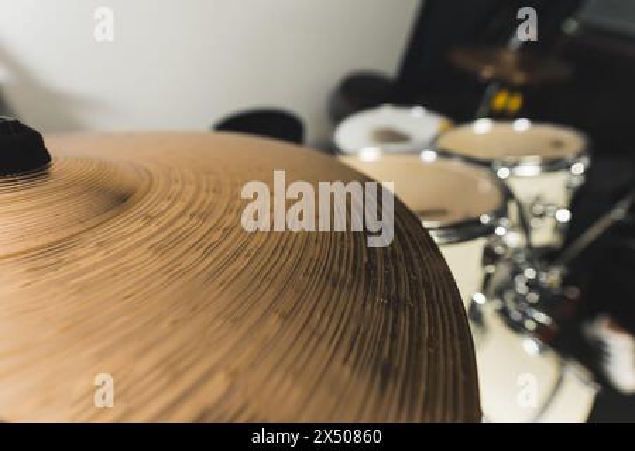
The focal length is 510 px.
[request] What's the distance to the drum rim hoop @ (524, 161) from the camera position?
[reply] 100.9 cm
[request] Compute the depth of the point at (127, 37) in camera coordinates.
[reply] 133.4 cm
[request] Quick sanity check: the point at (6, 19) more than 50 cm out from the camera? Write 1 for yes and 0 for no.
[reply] 1
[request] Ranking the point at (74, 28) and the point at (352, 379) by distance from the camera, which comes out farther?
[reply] The point at (74, 28)
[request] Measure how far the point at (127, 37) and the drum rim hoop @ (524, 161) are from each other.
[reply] 103.6 cm
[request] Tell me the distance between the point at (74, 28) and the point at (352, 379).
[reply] 118.8 cm
